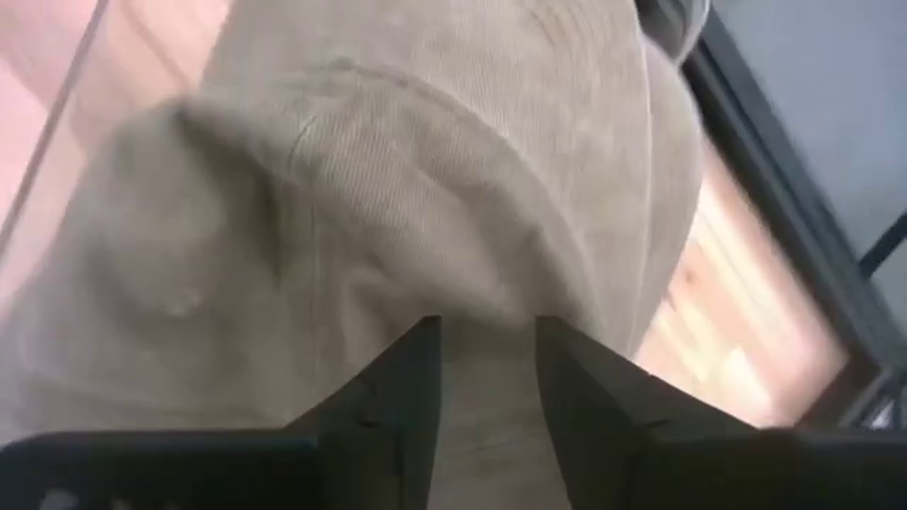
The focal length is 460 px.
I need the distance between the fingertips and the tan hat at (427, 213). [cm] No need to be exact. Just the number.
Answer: 3
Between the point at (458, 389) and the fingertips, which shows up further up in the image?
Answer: the fingertips
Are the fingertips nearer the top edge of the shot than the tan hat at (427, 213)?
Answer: no
